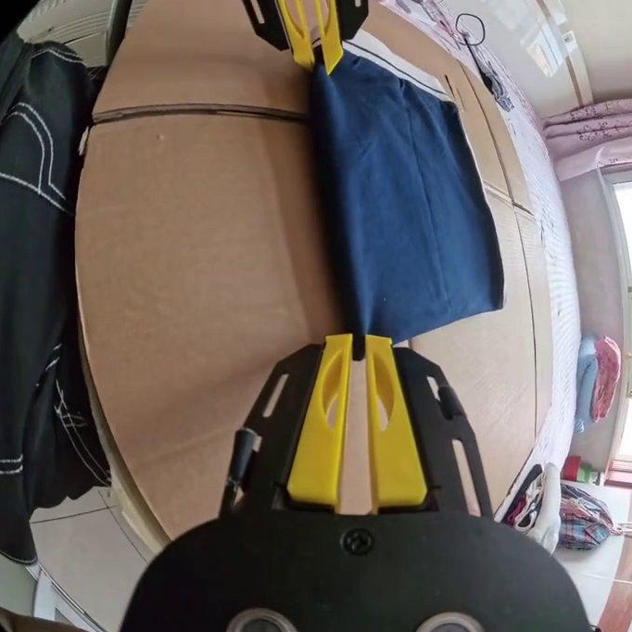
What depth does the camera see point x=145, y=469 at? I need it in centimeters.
15.8 cm
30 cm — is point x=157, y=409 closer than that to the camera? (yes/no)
Yes
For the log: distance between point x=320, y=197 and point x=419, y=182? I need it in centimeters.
14.1 cm
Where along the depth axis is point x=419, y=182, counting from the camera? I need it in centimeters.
29.4 cm
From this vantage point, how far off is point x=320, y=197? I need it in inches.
10.0 in
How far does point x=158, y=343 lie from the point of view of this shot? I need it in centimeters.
18.0 cm
